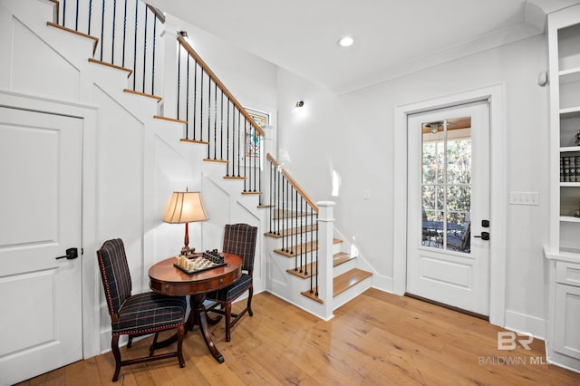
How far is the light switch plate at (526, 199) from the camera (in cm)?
233.6
